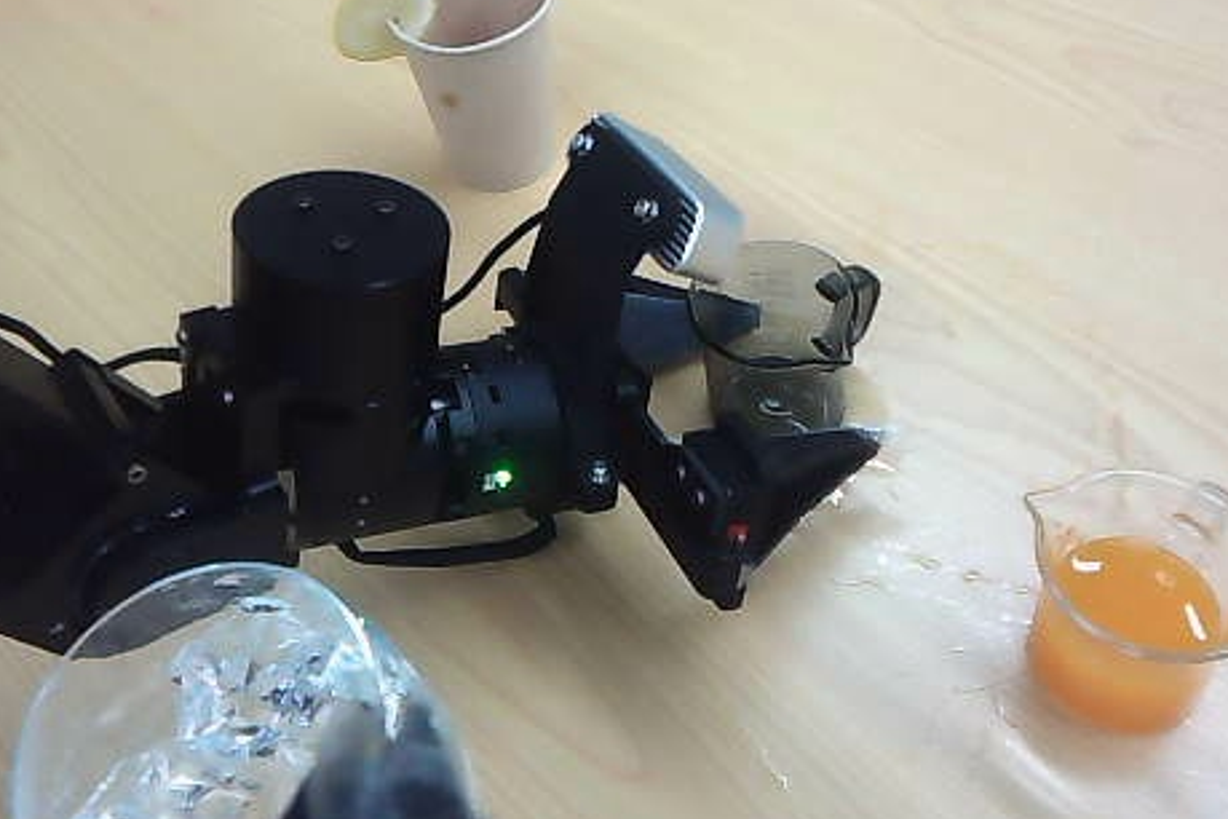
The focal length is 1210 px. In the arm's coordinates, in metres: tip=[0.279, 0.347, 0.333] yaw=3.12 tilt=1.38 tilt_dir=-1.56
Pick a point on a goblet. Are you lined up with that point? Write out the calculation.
Goblet: at (175, 740)
Going straight down, the gripper lands: below the image
Error right in the image ≈ -0.073 m
Error up in the image ≈ 0.058 m
Image right, in the arm's axes = (cos(yaw), sin(yaw)) = (cos(3.12), sin(3.12)) = (-1.000, 0.022)
Image up, in the arm's axes = (-sin(yaw), cos(yaw)) = (-0.022, -1.000)
Move = error right × image right + error up × image up = -0.073 × (-1.000, 0.022) + 0.058 × (-0.022, -1.000) = (0.072, -0.060) m
Target = tip + move = (0.279, 0.347) + (0.072, -0.060) = (0.351, 0.287) m
Length of the move = √(0.072² + (-0.060)²) = 0.094 m
Lined up (within 0.02 m)? 0.094 ≥ 0.02, so no
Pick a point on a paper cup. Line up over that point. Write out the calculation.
Paper cup: at (480, 62)
Going straight down, the gripper lands: below the image
Error right in the image ≈ -0.042 m
Error up in the image ≈ 0.383 m
Image right, in the arm's axes = (cos(yaw), sin(yaw)) = (cos(3.12), sin(3.12)) = (-1.000, 0.022)
Image up, in the arm's axes = (-sin(yaw), cos(yaw)) = (-0.022, -1.000)
Move = error right × image right + error up × image up = -0.042 × (-1.000, 0.022) + 0.383 × (-0.022, -1.000) = (0.034, -0.384) m
Target = tip + move = (0.279, 0.347) + (0.034, -0.384) = (0.313, -0.037) m
Length of the move = √(0.034² + (-0.384)²) = 0.386 m
Lined up before the move (within 0.02 m)? 0.386 ≥ 0.02, so no
